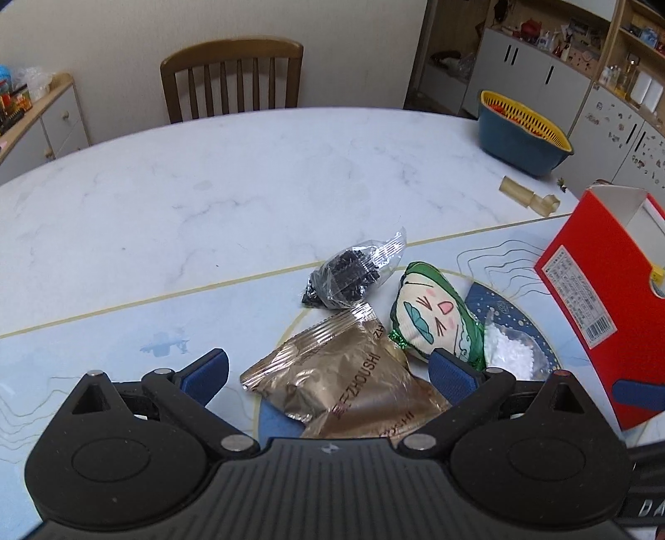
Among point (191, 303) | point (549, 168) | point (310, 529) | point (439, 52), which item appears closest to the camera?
point (310, 529)

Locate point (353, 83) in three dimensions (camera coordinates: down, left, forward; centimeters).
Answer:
(-76.0, -9.1, 105.0)

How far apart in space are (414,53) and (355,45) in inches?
10.79

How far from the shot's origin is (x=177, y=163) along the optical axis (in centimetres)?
31.6

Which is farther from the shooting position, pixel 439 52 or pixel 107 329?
pixel 439 52

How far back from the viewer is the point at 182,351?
0.620ft

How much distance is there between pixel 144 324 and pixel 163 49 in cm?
98.4

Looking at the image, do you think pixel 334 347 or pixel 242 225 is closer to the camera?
pixel 334 347

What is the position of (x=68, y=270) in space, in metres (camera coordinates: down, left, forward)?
(-0.006, 0.241, 0.212)

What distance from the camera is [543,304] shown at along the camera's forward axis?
0.25m

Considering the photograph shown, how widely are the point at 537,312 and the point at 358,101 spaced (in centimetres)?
116.2

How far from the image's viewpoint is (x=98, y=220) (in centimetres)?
25.2

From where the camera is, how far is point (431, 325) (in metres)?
0.18

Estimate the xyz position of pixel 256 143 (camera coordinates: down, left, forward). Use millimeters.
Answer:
(-164, 91, 352)

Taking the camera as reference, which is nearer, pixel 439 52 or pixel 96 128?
pixel 96 128

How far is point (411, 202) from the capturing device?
313 mm

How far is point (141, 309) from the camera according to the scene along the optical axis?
0.20 meters

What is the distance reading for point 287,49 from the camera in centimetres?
77.7

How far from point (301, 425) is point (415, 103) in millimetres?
2923

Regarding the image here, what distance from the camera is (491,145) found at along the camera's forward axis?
401 mm

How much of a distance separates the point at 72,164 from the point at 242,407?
422mm

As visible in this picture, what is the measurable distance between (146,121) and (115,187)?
2.691 feet

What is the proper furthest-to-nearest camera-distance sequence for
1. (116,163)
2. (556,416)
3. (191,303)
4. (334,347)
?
(116,163) > (191,303) > (334,347) > (556,416)
